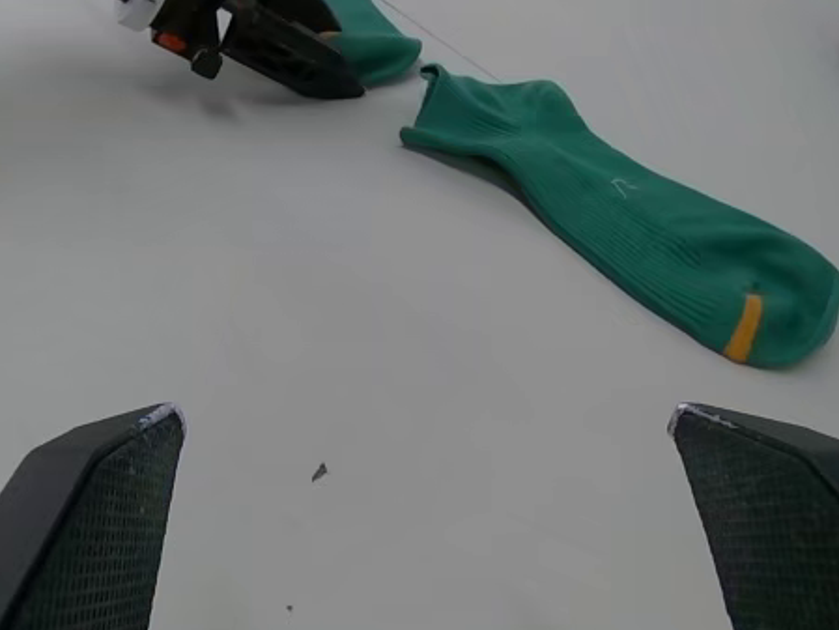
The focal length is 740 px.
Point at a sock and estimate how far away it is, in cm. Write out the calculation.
Pixel: (735, 281)
Edges: (428, 86), (825, 339)
Size in pixels = sqrt((825 - 428)**2 + (339 - 86)**2) = 471 px
Real size ~ 21.3 cm
Distance from the camera = focal length * real size / size in pixels = 740 * 21.3 / 471 = 33.5 cm
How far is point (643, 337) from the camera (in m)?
0.286
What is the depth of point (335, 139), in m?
0.349
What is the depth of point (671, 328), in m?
0.293
